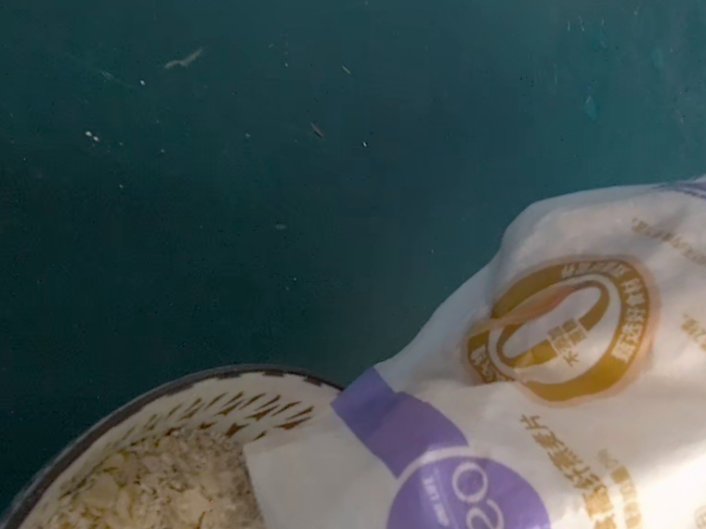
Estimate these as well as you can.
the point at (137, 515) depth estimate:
5.7in
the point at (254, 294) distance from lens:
8.1in
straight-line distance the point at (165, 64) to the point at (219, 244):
1.9in
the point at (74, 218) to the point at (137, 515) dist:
2.9in
